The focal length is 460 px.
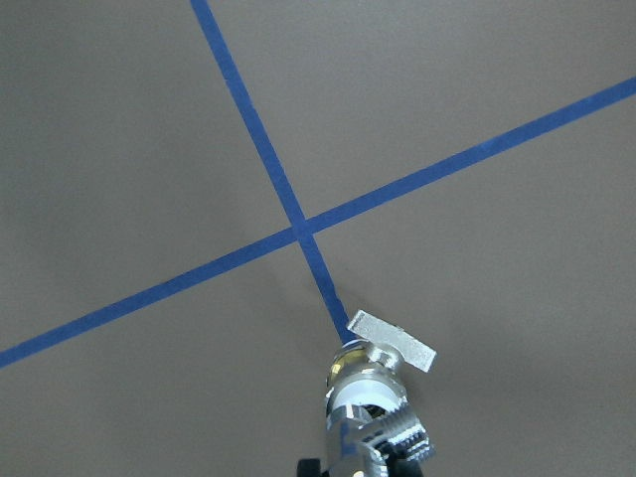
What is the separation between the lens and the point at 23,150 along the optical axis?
0.30 m

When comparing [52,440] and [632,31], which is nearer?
[632,31]

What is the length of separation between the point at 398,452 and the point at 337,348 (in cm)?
13.2

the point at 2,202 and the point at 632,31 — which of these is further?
the point at 2,202

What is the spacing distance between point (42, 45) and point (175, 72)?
3.62 inches

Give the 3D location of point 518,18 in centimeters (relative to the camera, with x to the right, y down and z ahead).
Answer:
(12.2, -13.3, 27.8)

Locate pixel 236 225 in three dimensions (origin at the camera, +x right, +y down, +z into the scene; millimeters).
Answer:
(-53, -8, 296)

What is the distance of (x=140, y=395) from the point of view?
30.5 centimetres

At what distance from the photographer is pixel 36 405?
31.1 cm

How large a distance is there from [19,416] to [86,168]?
0.580 ft

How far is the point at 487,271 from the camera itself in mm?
286

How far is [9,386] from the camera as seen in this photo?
312 millimetres

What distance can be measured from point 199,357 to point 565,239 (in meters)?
0.24

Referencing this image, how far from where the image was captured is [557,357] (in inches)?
11.22

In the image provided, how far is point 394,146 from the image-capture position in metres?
0.29

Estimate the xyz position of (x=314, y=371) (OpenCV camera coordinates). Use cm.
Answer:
(-0.2, 8.7, 29.6)

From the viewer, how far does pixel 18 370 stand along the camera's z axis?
31.1 centimetres

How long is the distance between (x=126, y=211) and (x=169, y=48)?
109 mm

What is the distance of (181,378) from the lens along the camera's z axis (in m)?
0.30

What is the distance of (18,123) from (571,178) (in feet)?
1.17
